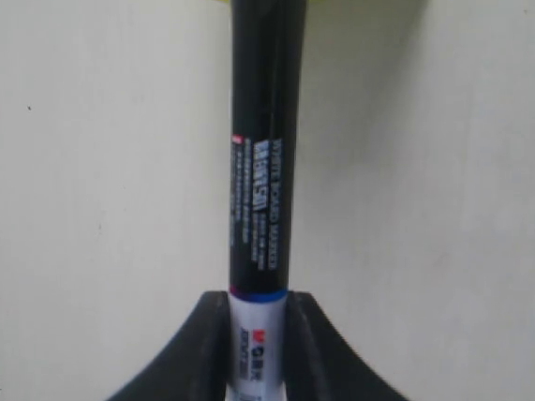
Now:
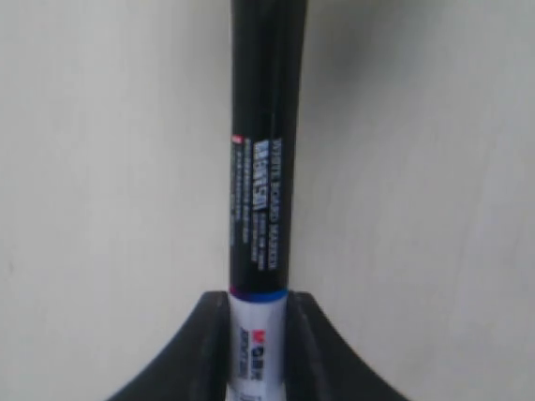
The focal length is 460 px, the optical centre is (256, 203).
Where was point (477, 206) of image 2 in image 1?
[477, 110]
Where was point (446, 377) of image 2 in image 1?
[465, 261]
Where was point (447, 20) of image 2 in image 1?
out of view
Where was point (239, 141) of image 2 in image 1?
moved
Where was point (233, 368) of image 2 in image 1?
moved
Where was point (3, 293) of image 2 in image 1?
[93, 246]
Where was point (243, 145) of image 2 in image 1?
moved
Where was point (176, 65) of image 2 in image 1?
[228, 32]
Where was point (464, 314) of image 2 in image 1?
[474, 203]
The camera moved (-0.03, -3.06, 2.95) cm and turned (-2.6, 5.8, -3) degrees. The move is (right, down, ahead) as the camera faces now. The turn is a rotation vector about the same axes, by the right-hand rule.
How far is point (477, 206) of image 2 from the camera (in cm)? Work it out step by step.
Match in image 1: (477, 110)
Lens distortion: small
Without the rotation = (477, 110) rotated by (2.6, -5.8, 3) degrees = (429, 103)
Disparity in y = 103 − 206 = -103 px
Pixels from centre = 103 − 203 = -100 px
Depth = (focal length × move down − pixels from centre × move ahead) ÷ disparity = (460 × (-3.06) − (-100) × 2.95) ÷ (-103) = (-1407.6 − (-295)) ÷ (-103) = -1112.6 ÷ (-103) = 10.8 cm
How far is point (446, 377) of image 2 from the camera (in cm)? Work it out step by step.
Match in image 1: (465, 261)
Lens distortion: small
Without the rotation = (465, 261) rotated by (2.6, -5.8, 3) degrees = (408, 247)
Disparity in y = 247 − 377 = -130 px
Pixels from centre = 247 − 203 = 44 px
Depth = (focal length × move down − pixels from centre × move ahead) ÷ disparity = (460 × (-3.06) − 44 × 2.95) ÷ (-130) = (-1407.6 − 129.8) ÷ (-130) = -1537.4 ÷ (-130) = 11.8 cm
